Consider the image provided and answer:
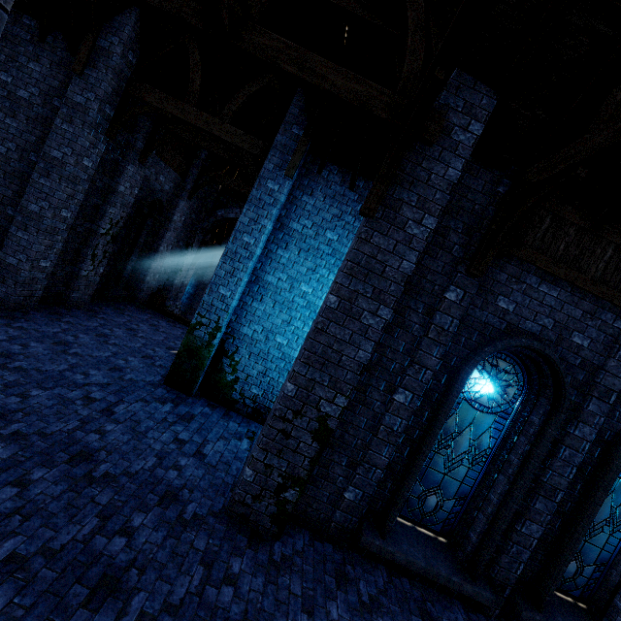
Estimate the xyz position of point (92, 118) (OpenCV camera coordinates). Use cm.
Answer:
(-555, -488, 791)

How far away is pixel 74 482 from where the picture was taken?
4.38 metres

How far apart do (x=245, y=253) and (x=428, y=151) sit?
488cm

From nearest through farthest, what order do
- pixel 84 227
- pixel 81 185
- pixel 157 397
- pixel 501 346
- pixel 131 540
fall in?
pixel 131 540 < pixel 501 346 < pixel 157 397 < pixel 81 185 < pixel 84 227

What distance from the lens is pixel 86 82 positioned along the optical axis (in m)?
7.80

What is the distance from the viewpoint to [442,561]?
17.8 feet

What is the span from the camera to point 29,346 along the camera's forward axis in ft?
23.1

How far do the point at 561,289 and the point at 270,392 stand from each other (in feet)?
22.2

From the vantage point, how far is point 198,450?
6.34m

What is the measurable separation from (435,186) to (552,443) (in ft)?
16.0

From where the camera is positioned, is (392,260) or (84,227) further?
(84,227)

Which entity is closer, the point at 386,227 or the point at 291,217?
the point at 386,227

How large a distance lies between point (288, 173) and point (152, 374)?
6.43m

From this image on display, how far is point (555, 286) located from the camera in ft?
17.4

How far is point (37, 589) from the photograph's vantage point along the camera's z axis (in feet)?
10.2

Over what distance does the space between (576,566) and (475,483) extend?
2.56 meters

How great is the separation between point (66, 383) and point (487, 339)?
824cm

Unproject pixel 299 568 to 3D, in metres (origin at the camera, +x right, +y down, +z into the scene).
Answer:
(-0.17, 3.93, 4.74)

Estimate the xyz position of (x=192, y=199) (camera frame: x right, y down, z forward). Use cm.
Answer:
(-551, -520, 1452)

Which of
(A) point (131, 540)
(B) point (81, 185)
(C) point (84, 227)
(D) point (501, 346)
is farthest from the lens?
(C) point (84, 227)

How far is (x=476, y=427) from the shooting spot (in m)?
5.83

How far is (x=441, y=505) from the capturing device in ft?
19.4
